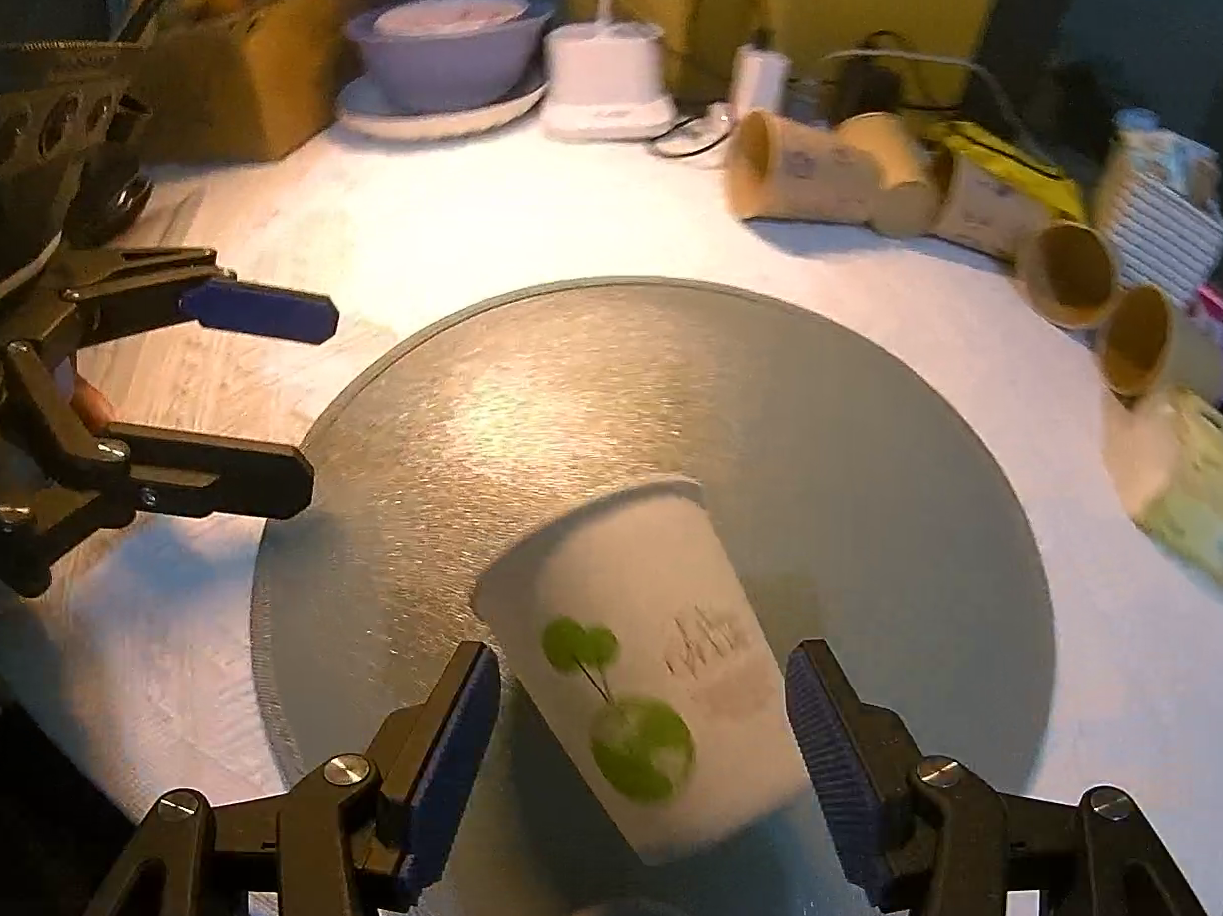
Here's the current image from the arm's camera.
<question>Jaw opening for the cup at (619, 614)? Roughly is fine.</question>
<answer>roughly 5 cm</answer>
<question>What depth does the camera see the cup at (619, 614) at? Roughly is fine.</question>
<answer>Depth: 13 cm.</answer>
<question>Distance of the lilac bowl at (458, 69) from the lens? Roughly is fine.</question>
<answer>The depth is 35 cm.</answer>
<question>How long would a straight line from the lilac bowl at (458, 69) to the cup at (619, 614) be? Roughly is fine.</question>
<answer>Estimated: 42 cm.</answer>
